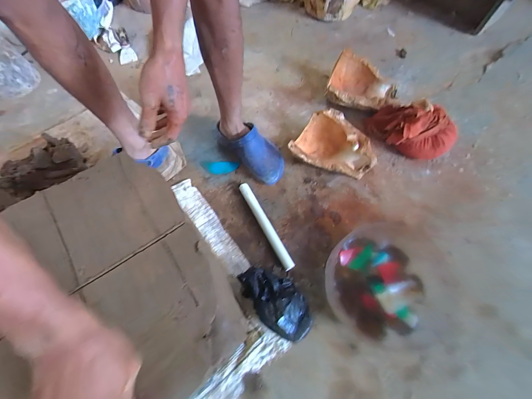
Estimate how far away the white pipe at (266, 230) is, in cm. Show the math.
Opposite edges: (241, 183), (291, 269)
Physical size ≈ 26.9 cm
Size in the image = sqrt((291 - 241)^2 + (269 - 183)^2) = 99 px
Focal length ≈ 240 px
Distance from the camera = focal length * physical size / size in the image = 240 * 26.9 / 99 = 65.2 cm
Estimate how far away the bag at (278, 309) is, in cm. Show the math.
Opposite edges: (250, 266), (302, 338)
Physical size ≈ 19.8 cm
Size in the image = sqrt((302 - 250)^2 + (338 - 266)^2) = 89 px
Distance from the camera = focal length * physical size / size in the image = 240 * 19.8 / 89 = 53.4 cm
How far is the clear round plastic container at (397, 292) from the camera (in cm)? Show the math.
Opposite edges: (324, 283), (454, 283)
Physical size ≈ 29.5 cm
Size in the image = 454 - 324 = 130 px
Distance from the camera = focal length * physical size / size in the image = 240 * 29.5 / 130 = 54.5 cm
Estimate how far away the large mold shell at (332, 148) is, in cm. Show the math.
Opposite edges: (308, 120), (369, 171)
Physical size ≈ 23.0 cm
Size in the image = sqrt((369 - 308)^2 + (171 - 120)^2) = 80 px
Distance from the camera = focal length * physical size / size in the image = 240 * 23.0 / 80 = 69.0 cm
